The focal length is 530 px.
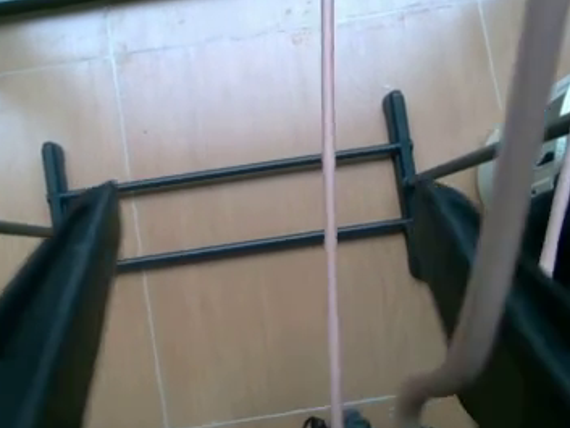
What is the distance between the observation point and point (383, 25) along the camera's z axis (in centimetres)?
117.8

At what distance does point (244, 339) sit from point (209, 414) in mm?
173

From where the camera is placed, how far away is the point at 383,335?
114.6cm

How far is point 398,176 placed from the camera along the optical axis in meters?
1.155

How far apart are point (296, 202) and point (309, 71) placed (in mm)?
285

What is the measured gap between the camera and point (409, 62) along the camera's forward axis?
1.180 metres

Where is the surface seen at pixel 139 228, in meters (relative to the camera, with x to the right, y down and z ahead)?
(-0.313, 0.031, 1.104)

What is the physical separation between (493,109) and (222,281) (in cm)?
69.1

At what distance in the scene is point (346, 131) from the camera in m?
1.156

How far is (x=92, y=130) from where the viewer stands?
1105 millimetres

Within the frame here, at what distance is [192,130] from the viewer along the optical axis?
112.6cm

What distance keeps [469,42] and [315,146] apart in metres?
0.407

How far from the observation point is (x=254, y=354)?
3.667ft

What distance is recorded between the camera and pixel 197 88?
113.2 centimetres

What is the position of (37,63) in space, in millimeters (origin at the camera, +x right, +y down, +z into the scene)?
(-539, -328, 1102)

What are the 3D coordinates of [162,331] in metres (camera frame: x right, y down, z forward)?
(-0.263, 0.250, 1.097)

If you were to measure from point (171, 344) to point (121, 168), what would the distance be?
15.37 inches

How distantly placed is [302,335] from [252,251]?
207mm
